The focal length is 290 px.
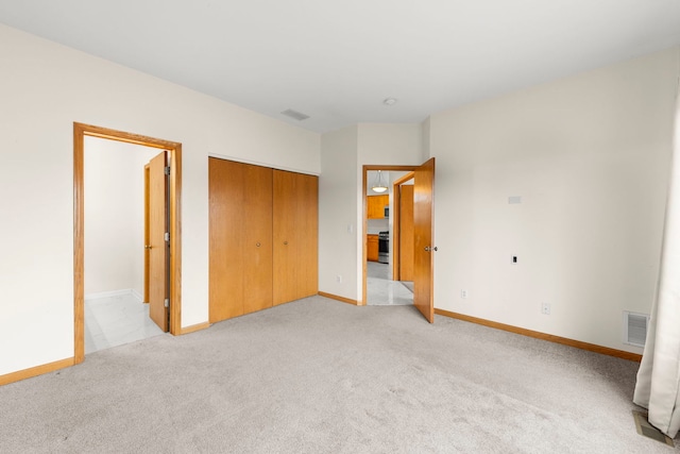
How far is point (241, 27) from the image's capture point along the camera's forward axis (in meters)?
2.16

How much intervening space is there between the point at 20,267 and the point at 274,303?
8.52 ft

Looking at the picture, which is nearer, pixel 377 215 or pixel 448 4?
pixel 448 4

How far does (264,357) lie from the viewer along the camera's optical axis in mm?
2602

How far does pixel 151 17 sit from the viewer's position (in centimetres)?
205

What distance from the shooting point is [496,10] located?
1.96m

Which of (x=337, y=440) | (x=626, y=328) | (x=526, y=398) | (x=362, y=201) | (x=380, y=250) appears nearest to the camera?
(x=337, y=440)

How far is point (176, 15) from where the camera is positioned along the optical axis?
2.03 meters

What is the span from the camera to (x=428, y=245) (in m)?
3.63

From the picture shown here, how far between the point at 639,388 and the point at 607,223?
1.43 metres

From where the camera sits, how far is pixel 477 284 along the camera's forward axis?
3492 mm

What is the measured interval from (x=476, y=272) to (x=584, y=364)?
4.18 ft

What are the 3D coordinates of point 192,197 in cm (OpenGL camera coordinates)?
(-166, 34, -322)

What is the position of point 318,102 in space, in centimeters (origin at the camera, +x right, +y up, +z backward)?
(-26, 151, -347)

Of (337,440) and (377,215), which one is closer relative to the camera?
(337,440)

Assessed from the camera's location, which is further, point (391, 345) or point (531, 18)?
point (391, 345)

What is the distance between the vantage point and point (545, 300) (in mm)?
3020

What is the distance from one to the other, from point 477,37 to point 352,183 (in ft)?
7.78

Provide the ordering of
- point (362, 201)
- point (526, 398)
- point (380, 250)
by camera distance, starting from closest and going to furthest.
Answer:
point (526, 398) → point (362, 201) → point (380, 250)

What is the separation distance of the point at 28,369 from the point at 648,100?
221 inches

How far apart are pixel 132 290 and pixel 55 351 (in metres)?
2.62

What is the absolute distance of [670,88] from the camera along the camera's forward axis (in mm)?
2398

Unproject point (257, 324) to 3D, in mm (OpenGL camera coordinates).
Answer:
(-985, -1170, -3418)
